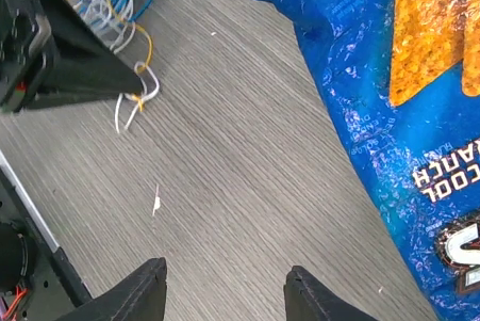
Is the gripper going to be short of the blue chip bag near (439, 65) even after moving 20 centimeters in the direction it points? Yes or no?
No
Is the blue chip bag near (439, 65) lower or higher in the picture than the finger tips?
Higher
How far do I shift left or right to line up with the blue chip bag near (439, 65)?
Right 4.0 inches
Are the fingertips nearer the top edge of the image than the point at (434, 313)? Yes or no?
Yes
